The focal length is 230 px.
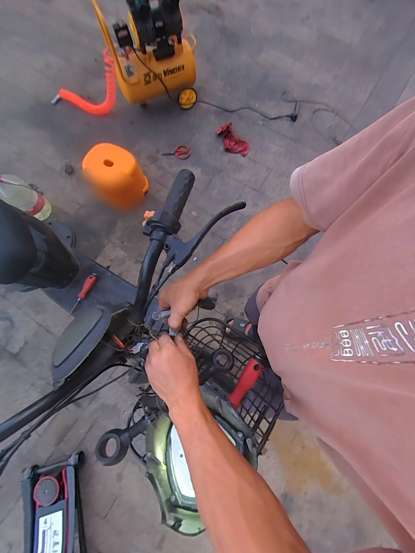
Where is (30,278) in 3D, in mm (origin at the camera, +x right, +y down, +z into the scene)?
(-617, 9, 790)

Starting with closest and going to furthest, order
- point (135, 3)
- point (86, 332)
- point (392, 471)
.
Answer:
1. point (392, 471)
2. point (86, 332)
3. point (135, 3)

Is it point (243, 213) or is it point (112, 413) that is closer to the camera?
point (112, 413)

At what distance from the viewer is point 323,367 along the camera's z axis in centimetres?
27.6

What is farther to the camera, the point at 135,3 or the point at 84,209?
the point at 84,209

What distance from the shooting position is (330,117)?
1.53 meters

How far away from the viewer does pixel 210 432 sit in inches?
11.45

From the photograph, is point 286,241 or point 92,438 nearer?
point 286,241

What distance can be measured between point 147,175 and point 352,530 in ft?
6.43

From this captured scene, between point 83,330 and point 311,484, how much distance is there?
4.199 ft

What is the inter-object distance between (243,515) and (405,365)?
211 mm

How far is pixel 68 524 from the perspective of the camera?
95.5 centimetres

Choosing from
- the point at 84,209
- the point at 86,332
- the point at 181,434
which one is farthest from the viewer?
the point at 84,209

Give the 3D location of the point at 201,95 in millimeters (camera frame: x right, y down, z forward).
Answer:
(-41, -1197, 1498)

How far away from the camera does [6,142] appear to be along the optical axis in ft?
4.40

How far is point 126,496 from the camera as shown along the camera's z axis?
1.03 m

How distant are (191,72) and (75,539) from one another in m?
2.32

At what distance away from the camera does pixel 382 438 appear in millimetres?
190

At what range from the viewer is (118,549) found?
3.174 ft

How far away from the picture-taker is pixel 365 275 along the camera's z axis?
0.677 ft

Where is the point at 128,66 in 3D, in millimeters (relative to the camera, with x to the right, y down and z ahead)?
(-398, -1064, 1148)

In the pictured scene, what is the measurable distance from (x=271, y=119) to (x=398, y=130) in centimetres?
158.4

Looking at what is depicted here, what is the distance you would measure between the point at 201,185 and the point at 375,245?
1.37 meters
